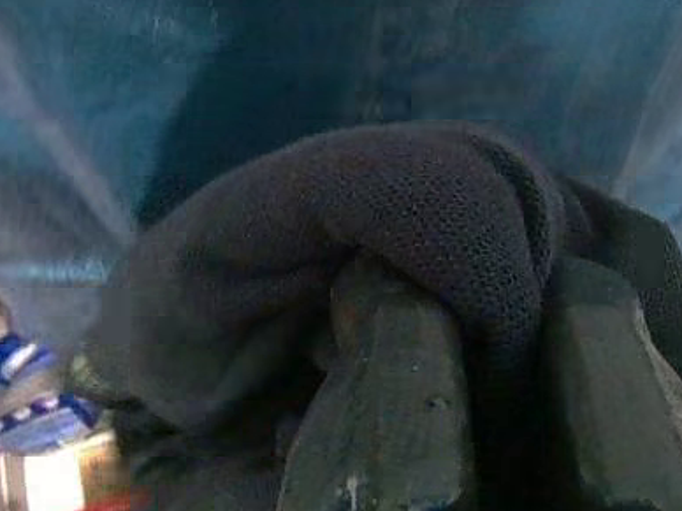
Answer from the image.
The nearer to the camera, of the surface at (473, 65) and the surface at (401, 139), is the surface at (401, 139).
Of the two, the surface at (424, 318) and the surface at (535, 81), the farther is the surface at (535, 81).
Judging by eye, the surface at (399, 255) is 3.0 inches from the camera.
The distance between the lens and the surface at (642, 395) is 2.5 inches.
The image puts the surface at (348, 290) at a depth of 3.2 inches.
